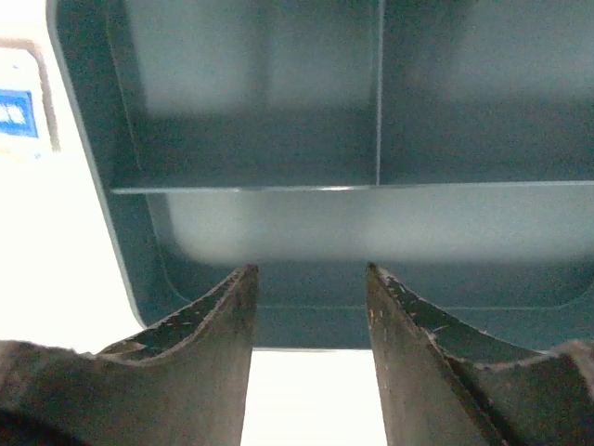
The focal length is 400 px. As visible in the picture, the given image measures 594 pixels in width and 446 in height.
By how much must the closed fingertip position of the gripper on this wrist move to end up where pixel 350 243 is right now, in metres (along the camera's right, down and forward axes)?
(0.019, -0.008, 0.035)

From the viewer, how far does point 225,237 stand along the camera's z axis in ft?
0.62

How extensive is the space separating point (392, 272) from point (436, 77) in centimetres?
8.8

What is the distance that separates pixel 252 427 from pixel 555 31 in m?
0.26

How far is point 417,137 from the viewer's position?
157mm

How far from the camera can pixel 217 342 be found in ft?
0.28

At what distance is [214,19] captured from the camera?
14.8cm

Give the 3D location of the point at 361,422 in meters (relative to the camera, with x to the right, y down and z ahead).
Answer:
(0.039, 0.121, 0.239)

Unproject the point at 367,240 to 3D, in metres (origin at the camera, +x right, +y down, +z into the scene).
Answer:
(0.032, 0.008, 0.182)

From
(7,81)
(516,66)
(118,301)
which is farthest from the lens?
(118,301)

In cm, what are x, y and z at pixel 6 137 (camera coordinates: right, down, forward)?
(-12.5, -3.7, 17.6)

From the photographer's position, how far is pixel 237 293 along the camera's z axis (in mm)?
111

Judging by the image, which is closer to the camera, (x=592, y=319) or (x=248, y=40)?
(x=248, y=40)

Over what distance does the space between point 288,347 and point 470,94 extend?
13.1 cm

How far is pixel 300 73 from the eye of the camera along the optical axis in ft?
0.50

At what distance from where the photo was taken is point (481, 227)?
0.17m

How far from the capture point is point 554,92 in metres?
0.14

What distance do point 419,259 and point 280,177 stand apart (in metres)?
0.08

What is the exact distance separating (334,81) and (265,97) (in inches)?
1.09

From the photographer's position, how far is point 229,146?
0.17m

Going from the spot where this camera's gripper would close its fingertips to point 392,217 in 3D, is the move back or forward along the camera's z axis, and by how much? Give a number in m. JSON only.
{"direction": "forward", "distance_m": 0.027}

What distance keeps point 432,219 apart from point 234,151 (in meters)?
0.09

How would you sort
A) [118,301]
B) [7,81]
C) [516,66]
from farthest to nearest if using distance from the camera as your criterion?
[118,301], [7,81], [516,66]

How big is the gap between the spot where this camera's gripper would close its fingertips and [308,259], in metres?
0.04

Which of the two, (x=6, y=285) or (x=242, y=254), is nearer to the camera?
(x=242, y=254)

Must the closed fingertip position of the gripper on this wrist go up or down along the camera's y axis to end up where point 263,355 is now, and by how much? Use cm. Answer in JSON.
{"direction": "down", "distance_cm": 5.6}

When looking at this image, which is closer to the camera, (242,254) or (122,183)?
(122,183)
